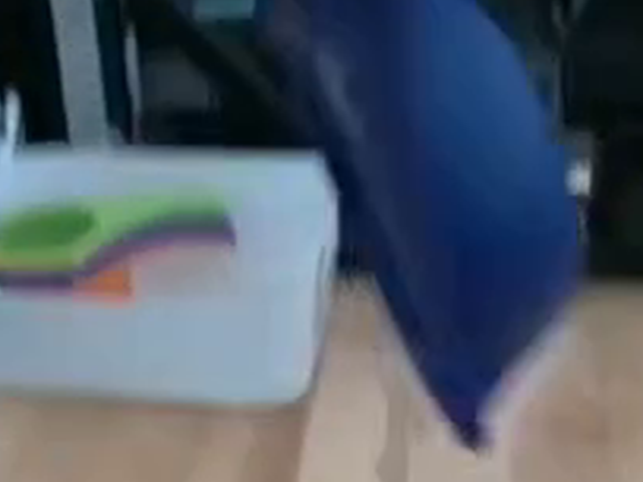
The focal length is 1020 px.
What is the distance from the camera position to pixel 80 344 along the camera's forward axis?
48.7cm

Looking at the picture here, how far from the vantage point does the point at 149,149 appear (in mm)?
589

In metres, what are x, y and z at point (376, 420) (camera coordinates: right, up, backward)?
(0.025, -0.084, -0.467)

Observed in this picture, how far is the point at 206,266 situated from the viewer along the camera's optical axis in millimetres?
521

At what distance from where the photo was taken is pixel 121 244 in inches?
20.09

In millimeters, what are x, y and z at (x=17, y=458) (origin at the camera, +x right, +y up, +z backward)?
(-138, -98, -446)

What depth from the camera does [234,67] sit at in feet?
1.871

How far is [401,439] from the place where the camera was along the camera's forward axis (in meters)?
0.454

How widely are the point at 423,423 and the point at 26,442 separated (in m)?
0.183

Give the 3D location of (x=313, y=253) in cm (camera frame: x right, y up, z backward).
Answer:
(-0.4, -0.7, -46.6)

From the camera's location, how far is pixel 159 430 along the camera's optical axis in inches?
18.32

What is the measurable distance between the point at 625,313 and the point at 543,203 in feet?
1.528

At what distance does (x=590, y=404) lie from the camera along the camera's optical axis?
47.8cm

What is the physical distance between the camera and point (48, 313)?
0.482 metres
